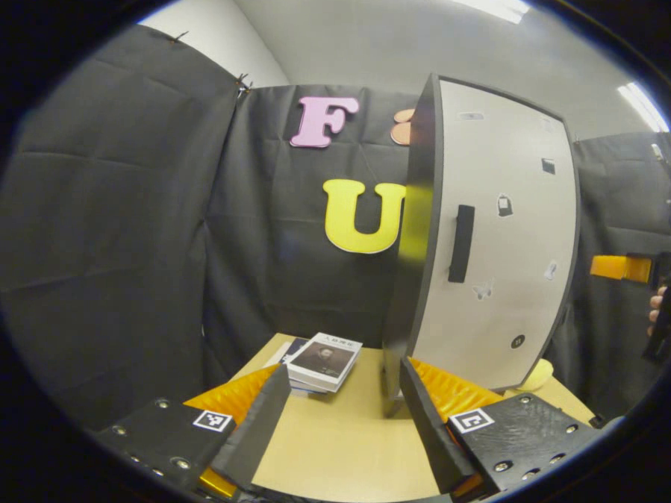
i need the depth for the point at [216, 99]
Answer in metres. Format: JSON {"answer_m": 0.847}
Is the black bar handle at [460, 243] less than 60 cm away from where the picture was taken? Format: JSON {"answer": true}
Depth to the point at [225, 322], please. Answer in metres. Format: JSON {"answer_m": 0.985}
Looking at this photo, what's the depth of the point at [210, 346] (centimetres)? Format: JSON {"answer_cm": 96.7}
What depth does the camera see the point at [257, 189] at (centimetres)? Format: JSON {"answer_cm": 97.7}
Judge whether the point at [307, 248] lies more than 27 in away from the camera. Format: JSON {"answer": true}
